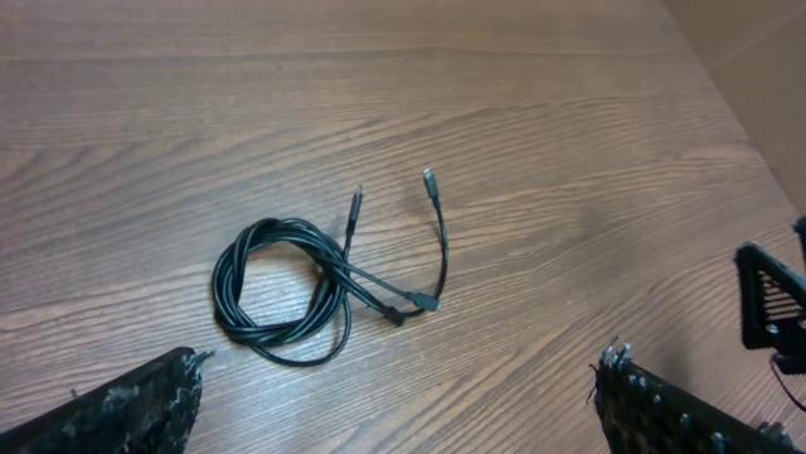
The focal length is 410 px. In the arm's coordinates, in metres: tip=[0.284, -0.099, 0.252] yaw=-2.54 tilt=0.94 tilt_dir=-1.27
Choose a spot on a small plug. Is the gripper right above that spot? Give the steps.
Small plug: pixel (423, 300)
Spot straight below the gripper: (275, 397)
Gap right in the picture ~ 0.111 m
Gap up in the picture ~ 0.079 m
Picture right, in the arm's axes = (cos(yaw), sin(yaw)) = (cos(-2.54), sin(-2.54)) = (-0.824, -0.566)
Picture up, in the arm's axes = (-sin(yaw), cos(yaw)) = (0.566, -0.824)
Move = gap right * picture right + gap up * picture up = 0.111 * (-0.824, -0.566) + 0.079 * (0.566, -0.824) = (-0.047, -0.128) m
New position = tip + move = (0.284, -0.099) + (-0.047, -0.128) = (0.237, -0.227) m
Distance to move = sqrt((-0.047)**2 + (-0.128)**2) = 0.136 m
Lined up (within 0.02 m)? 0.136 >= 0.02, so no
